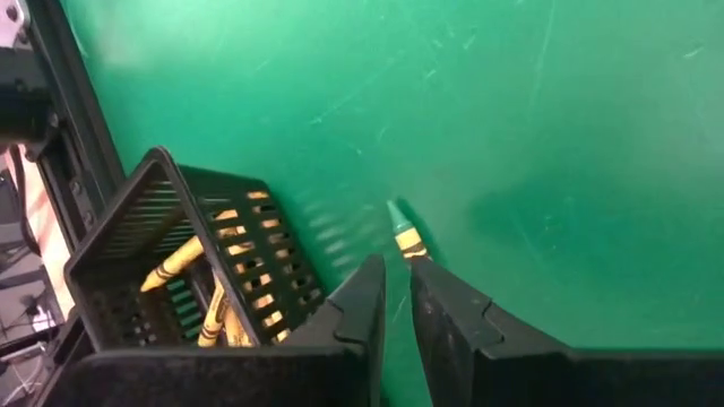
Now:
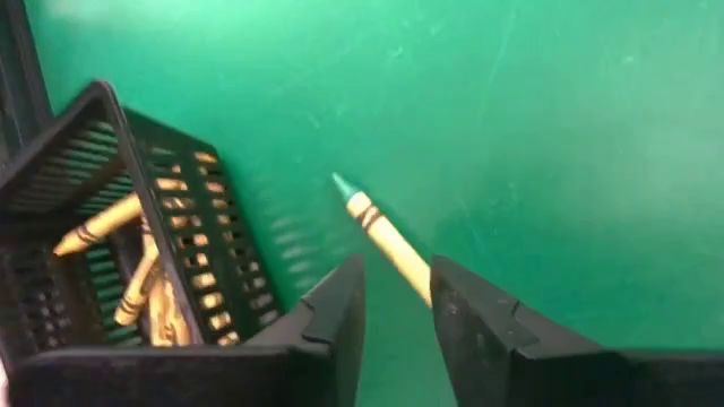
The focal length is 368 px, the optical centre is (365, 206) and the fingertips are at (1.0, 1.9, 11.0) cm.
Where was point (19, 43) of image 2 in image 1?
[85, 100]
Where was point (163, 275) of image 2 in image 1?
[230, 301]
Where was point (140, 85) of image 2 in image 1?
[193, 128]
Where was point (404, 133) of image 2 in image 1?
[446, 154]
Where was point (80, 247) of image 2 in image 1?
[160, 283]
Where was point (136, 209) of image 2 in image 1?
[202, 247]
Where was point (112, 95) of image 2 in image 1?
[168, 157]
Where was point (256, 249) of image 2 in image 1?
[315, 275]
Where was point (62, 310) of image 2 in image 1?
[154, 340]
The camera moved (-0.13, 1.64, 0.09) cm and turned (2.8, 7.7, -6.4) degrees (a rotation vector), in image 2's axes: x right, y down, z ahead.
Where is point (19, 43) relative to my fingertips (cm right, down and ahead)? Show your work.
Same point in image 1: (85, 100)
Lens distortion: small
Without the rotation = (85, 100) rotated by (-2.8, -7.7, 6.4) degrees = (18, 71)
Disparity in y = 71 − 43 = 28 px
Pixels from centre = 71 − 206 = -135 px
Depth = (focal length × move down − pixels from centre × move ahead) / disparity = (368 × 1.64 − (-135) × 0.09) / 28 = (603.52 − (-12.15)) / 28 = 615.67 / 28 = 22.0 cm
Right of the camera ≈ -20.9 cm
Down from the camera ≈ -9.9 cm
Offset = (right, down, depth) − fingertips = (-20.9, -9.9, 22.0) − (1.0, 1.9, 11.0) = (-21.9, -11.8, 11.0) cm
Between the fingers? no
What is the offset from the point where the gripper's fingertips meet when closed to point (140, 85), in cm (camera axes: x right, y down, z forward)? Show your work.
Same point in image 1: (193, 128)
Lens distortion: small
Without the rotation = (193, 128) rotated by (-2.8, -7.7, 6.4) degrees = (140, 119)
Disparity in y = 119 − 85 = 34 px
Pixels from centre = 119 − 206 = -87 px
Depth = (focal length × move down − pixels from centre × move ahead) / disparity = (368 × 1.64 − (-87) × 0.09) / 34 = (603.52 − (-7.83)) / 34 = 611.35 / 34 = 18.0 cm
Right of the camera = (x − centre x) × depth / focal length = (140 − 365) × 18.0 / 368 = -11.0 cm
Down from the camera = (y − centre y) × depth / focal length = (85 − 206) × 18.0 / 368 = -5.9 cm
Offset = (right, down, depth) − fingertips = (-11.0, -5.9, 18.0) − (1.0, 1.9, 11.0) = (-12.0, -7.8, 7.0) cm
Between the fingers? no
